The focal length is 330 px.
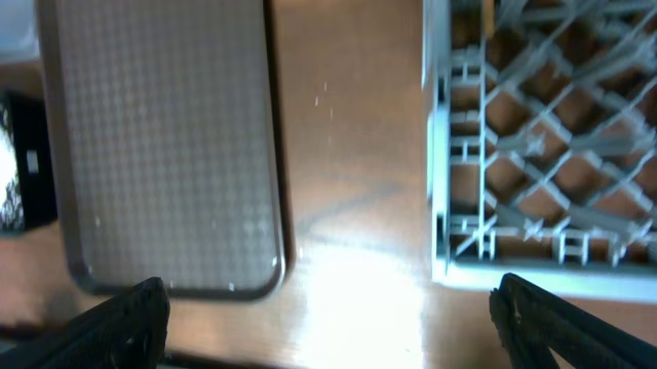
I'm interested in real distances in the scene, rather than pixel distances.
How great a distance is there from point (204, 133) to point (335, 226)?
174 millimetres

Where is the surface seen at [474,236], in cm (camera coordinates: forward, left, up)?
(28.3, -12.7, -4.5)

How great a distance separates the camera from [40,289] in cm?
44.9

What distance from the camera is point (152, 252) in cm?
39.2

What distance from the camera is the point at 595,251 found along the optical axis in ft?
0.870

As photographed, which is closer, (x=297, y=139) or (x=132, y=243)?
(x=297, y=139)

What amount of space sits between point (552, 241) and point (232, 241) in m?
0.303

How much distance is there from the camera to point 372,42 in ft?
1.022

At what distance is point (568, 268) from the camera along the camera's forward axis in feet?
0.874

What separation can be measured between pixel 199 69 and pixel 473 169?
29.7 cm

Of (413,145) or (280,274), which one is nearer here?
(413,145)

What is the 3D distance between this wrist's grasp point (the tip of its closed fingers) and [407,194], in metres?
0.230

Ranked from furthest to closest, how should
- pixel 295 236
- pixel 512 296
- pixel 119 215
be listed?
pixel 119 215
pixel 295 236
pixel 512 296

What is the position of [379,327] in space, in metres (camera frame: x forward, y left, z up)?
(0.325, -0.053, -0.142)

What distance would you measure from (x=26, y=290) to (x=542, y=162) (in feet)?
2.108

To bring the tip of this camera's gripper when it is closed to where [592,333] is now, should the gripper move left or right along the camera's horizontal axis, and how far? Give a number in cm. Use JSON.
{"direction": "right", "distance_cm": 5.0}

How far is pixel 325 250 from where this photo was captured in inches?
13.19

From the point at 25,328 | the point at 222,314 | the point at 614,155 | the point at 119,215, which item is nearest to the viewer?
the point at 614,155

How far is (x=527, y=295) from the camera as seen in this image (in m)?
0.078

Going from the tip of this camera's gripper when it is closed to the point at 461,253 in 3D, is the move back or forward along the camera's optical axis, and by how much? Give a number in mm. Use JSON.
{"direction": "forward", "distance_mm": 194}

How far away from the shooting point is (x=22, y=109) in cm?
39.9

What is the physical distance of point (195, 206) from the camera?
37.2 cm

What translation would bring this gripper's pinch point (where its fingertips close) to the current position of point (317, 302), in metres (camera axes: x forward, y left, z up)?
(0.246, 0.008, -0.088)

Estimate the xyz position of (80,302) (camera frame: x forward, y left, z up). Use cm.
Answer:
(43.0, 32.0, -15.7)

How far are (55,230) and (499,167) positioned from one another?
1.742 feet

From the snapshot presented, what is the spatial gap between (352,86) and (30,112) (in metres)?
0.399
